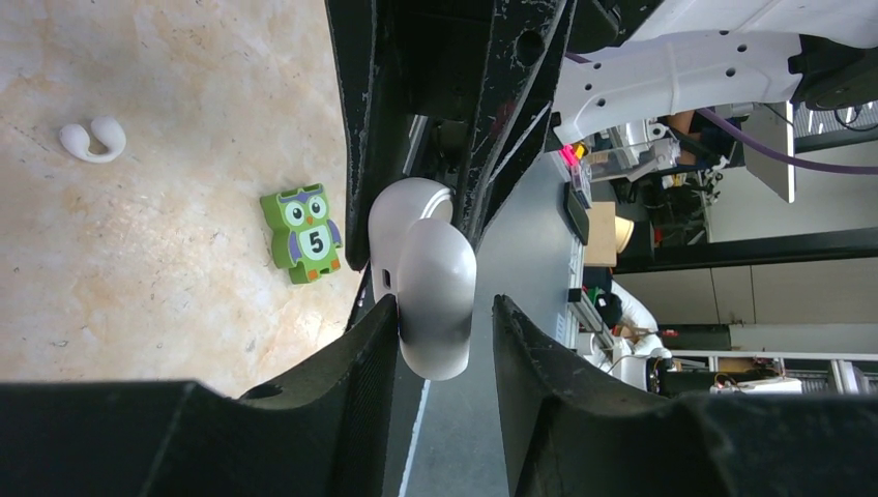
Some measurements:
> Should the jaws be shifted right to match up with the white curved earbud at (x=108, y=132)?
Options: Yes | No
No
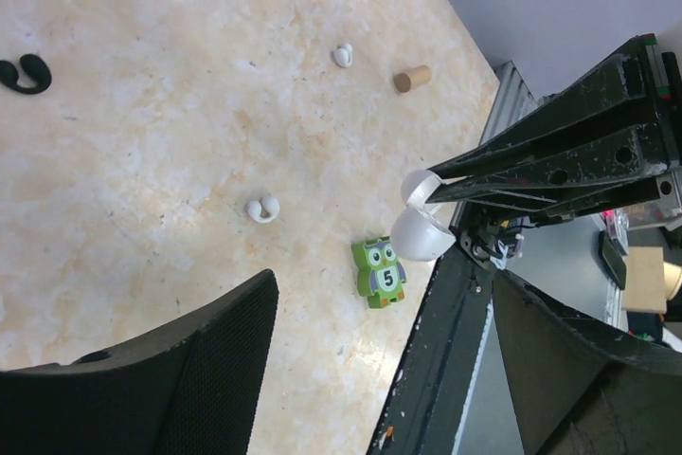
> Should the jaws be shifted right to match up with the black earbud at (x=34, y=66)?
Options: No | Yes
No
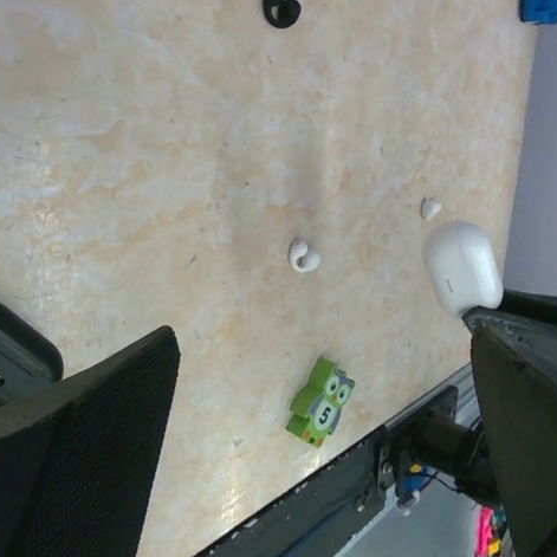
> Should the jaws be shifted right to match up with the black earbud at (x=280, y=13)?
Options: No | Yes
No
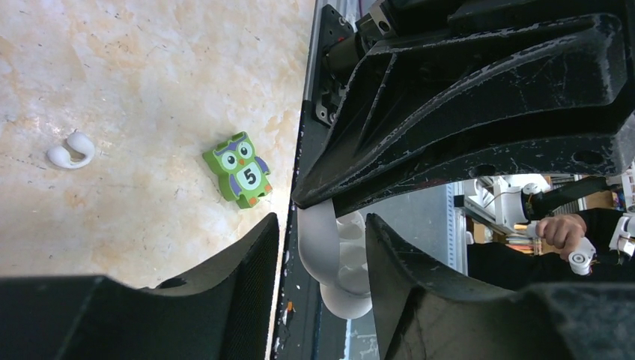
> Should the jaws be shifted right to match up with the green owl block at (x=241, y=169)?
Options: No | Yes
No
